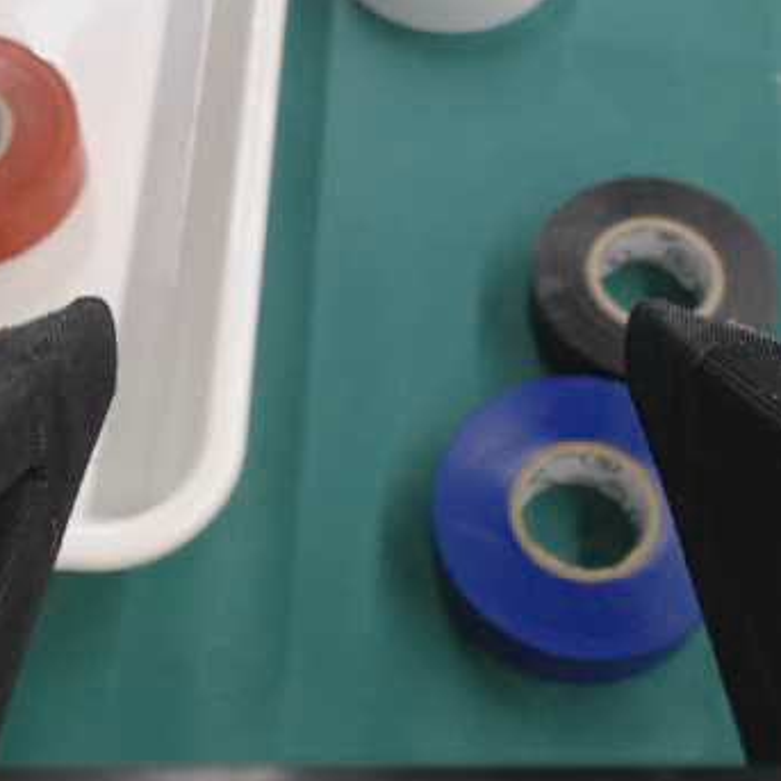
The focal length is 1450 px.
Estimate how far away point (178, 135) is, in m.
0.440
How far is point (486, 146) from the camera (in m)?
0.441
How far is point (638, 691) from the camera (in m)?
0.352
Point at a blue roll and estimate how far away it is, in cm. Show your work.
Pixel: (570, 622)
Opposite edges: (510, 394), (600, 678)
Size in pixels = sqrt((600 - 510)**2 + (678 - 394)**2) = 298 px
Physical size ~ 7.3 cm
Distance = focal length * physical size / size in pixels = 1450 * 7.3 / 298 = 35.5 cm
